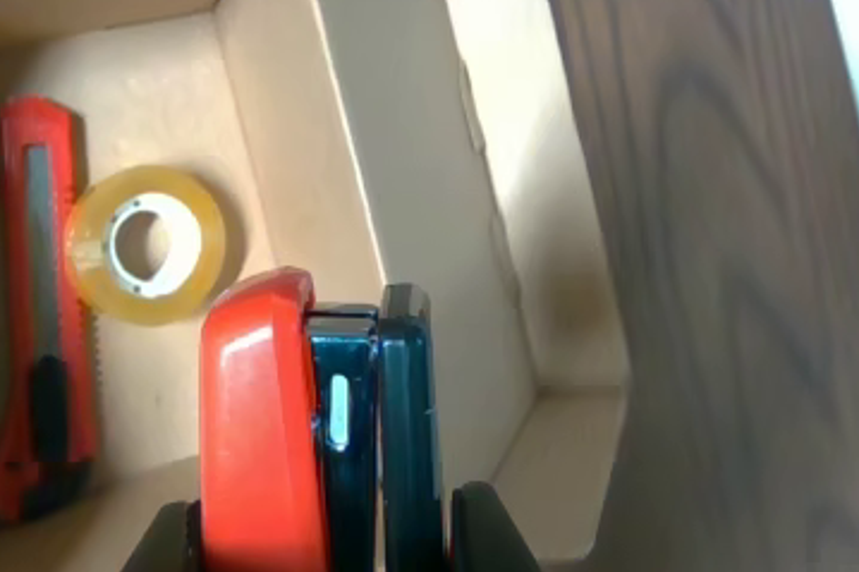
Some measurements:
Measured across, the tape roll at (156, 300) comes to 5.7 centimeters.
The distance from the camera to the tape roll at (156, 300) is 28.5 centimeters.
